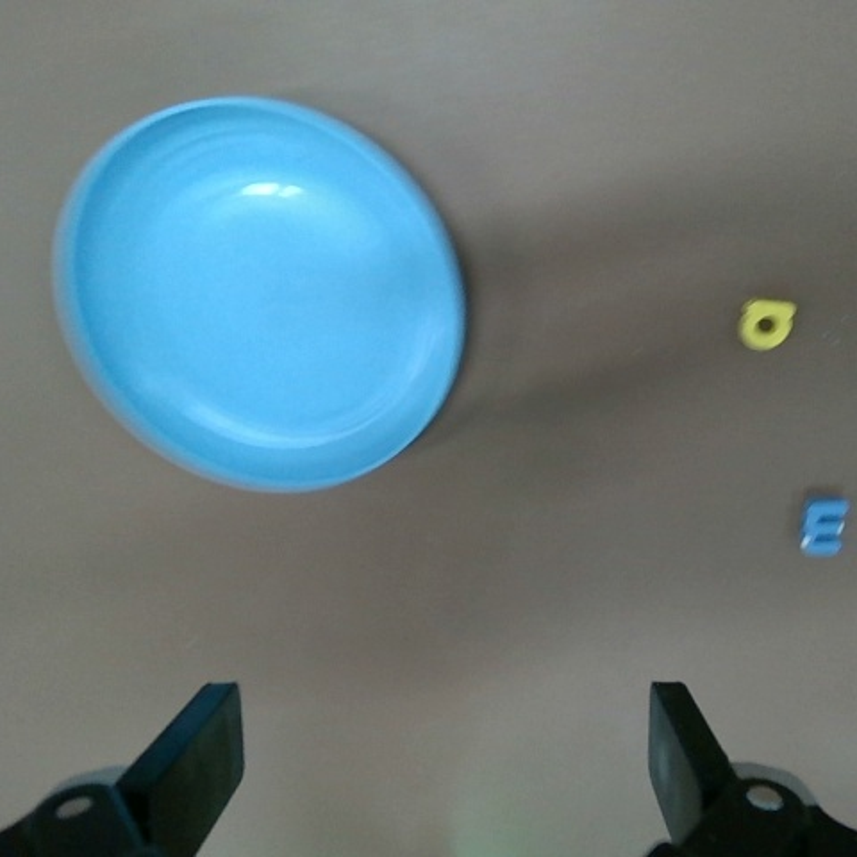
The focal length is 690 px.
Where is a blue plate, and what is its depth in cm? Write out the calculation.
Location: (261, 307)
Opposite edges: (259, 99), (259, 488)
Apparent size = 488 − 99 = 389 px
Actual size ≈ 19.9 cm
Depth = focal length × actual size / apparent size = 690 × 19.9 / 389 = 35.3 cm
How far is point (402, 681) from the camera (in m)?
0.477
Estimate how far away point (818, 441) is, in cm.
40.2
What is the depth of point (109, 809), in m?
0.103
